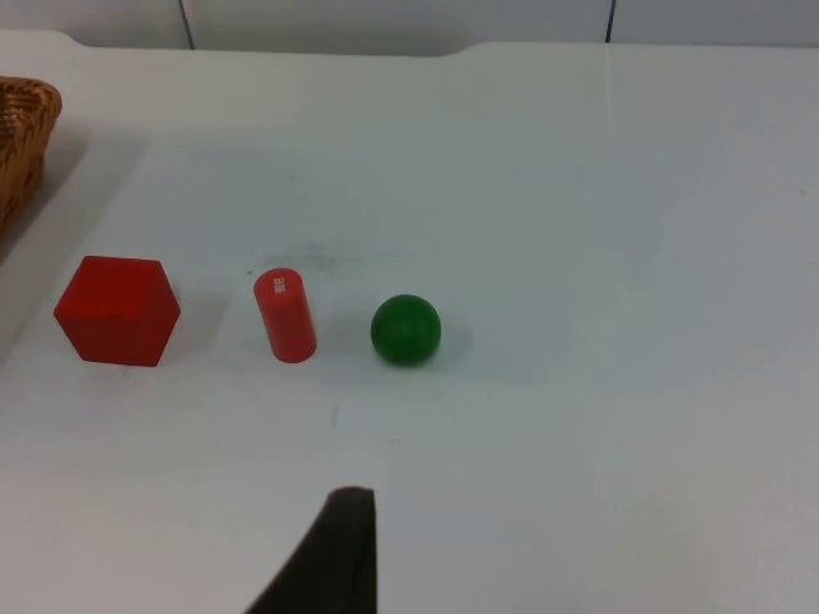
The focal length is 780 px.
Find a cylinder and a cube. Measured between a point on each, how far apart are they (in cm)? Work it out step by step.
Cylinder: pixel (286, 315), depth ≈ 45.6 cm
Cube: pixel (119, 312), depth ≈ 45.8 cm
Offset in the image plane ≈ 9.7 cm
Depth offset = 45.8 - 45.6 = 0.2 cm
Straight-line distance = √(offset in the image plane² + depth offset²) = √(9.7² + 0.2²) = 9.7 cm
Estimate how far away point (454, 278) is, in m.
0.533
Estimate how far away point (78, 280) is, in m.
0.476
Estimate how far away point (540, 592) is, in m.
0.389
